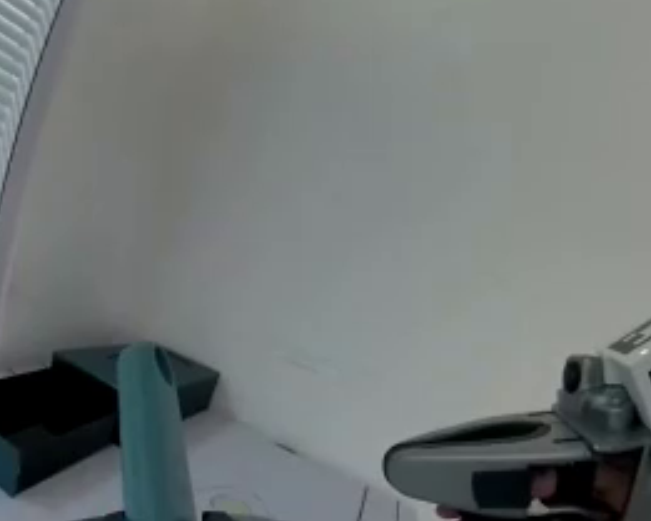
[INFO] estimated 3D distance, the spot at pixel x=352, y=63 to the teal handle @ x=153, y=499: 70.9 centimetres
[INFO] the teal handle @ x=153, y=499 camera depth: 8.2 centimetres
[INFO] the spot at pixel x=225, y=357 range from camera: 59.8 centimetres
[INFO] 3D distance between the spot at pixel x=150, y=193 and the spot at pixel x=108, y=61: 24.1 centimetres
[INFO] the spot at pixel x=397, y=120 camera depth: 63.5 centimetres
